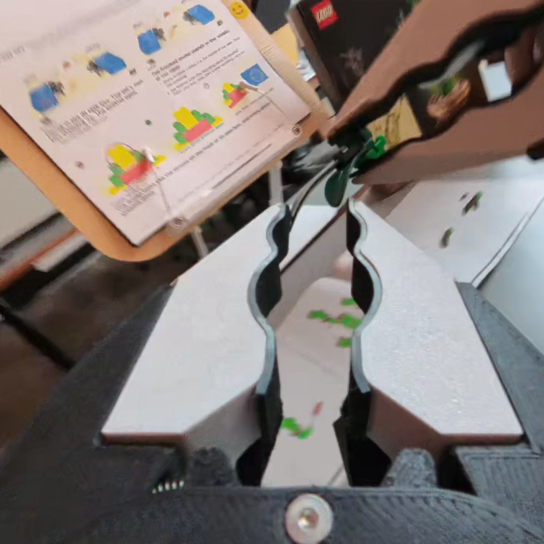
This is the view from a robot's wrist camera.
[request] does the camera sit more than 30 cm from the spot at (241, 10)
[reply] yes
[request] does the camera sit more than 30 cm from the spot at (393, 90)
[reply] no
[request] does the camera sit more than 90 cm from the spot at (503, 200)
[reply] no
